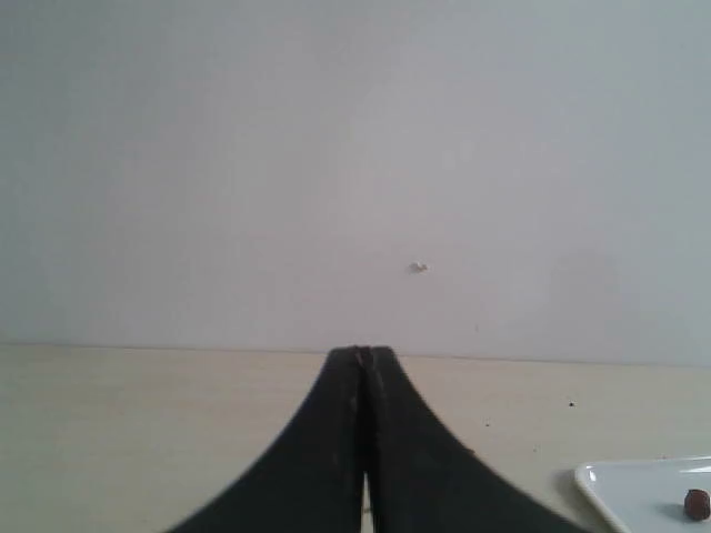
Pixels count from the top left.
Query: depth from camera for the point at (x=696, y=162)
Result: about 66.8 centimeters
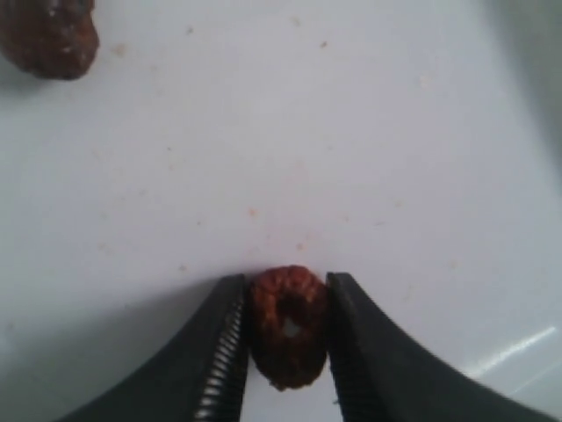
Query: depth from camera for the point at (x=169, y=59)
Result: about 10.3 centimeters
